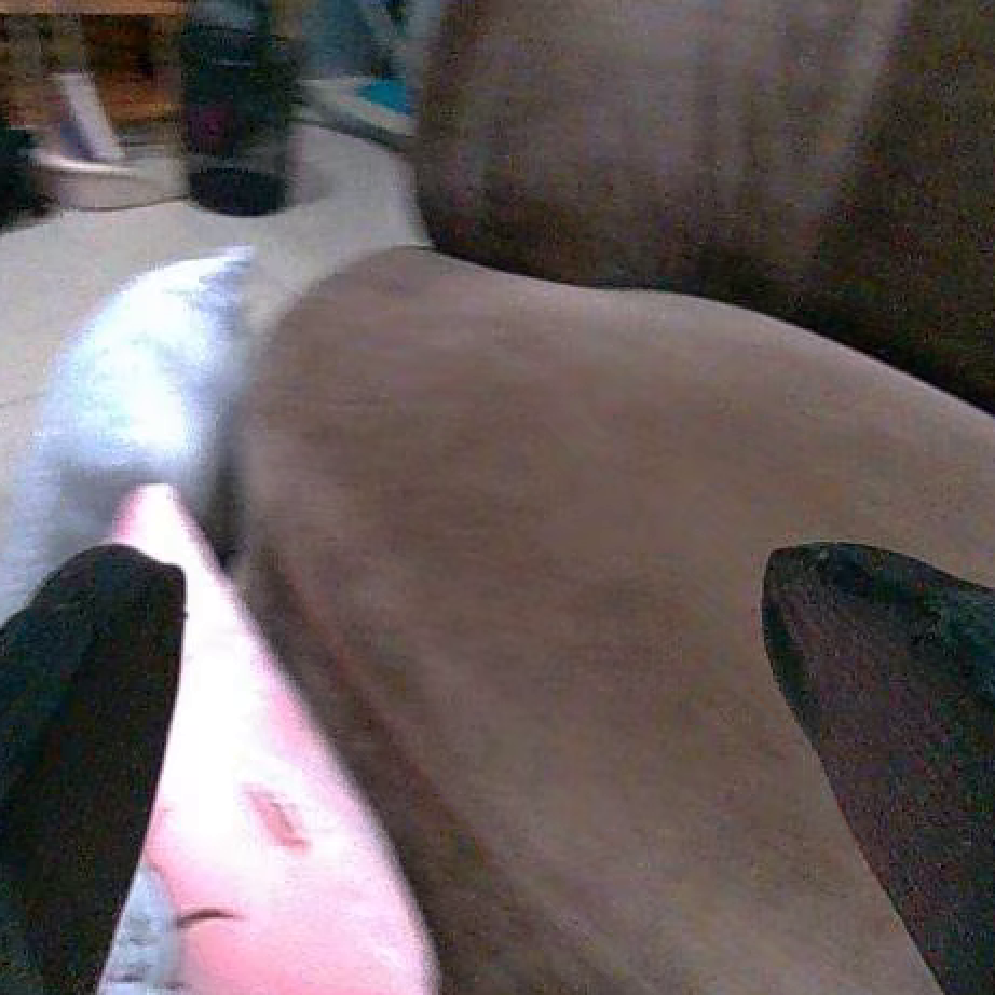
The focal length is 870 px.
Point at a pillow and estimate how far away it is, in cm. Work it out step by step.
Position in the image: (946, 711)
Edge pixels: (929, 566), (929, 963)
Apparent span = 963 - 566 = 397 px
Actual span ~ 3.5 cm
Distance from the camera = focal length * actual span / apparent span = 870 * 3.5 / 397 = 7.7 cm
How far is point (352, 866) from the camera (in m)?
0.306
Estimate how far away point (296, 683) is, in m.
0.426
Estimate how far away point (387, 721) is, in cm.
37.6
